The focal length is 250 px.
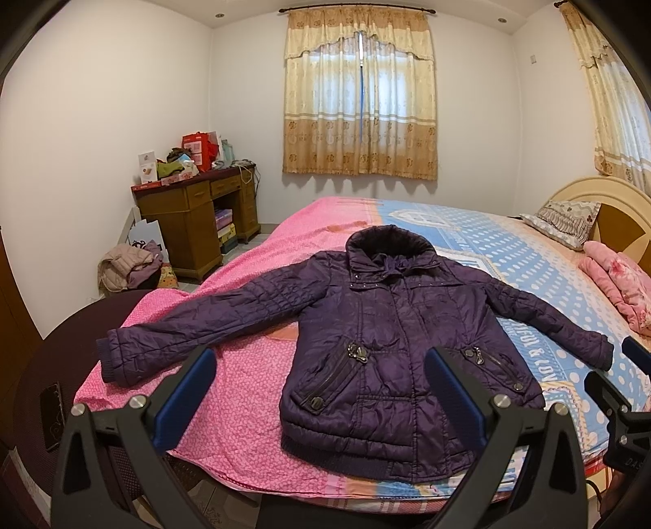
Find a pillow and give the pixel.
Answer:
(564, 218)

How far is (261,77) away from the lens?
1.841 metres

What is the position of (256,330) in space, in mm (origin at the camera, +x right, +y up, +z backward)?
(-106, -96, -416)

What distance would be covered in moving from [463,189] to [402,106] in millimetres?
980

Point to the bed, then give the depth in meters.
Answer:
(509, 261), 0.688 meters

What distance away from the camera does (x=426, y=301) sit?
468 millimetres

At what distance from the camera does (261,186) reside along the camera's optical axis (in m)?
2.396

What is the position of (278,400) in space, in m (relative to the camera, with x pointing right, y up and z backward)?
(-0.054, -0.177, -0.318)

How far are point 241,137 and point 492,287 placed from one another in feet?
8.244

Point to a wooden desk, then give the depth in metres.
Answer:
(195, 216), 1.530 metres

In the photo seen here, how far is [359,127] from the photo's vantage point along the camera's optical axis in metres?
1.919

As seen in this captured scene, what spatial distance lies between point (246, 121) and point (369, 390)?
2588mm

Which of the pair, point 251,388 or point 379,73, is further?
point 379,73

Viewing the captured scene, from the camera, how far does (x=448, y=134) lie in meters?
1.797

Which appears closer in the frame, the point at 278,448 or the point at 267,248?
the point at 278,448

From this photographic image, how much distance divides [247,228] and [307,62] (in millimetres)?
1743

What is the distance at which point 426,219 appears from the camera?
109.6cm

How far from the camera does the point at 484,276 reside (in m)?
0.535

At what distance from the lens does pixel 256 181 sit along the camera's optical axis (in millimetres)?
2367

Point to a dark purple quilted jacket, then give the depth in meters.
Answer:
(391,346), 0.347 meters

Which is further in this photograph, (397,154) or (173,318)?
(397,154)
